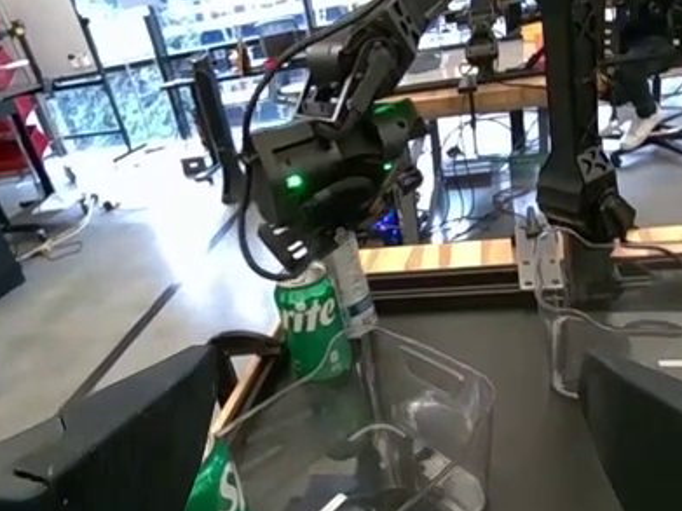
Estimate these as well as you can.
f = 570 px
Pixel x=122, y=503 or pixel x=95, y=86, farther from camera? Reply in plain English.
The more distant is pixel x=95, y=86.
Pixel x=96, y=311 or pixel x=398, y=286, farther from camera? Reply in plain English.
Pixel x=96, y=311 sits farther back.
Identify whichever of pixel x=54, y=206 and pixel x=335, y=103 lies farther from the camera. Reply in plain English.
That's pixel x=54, y=206.
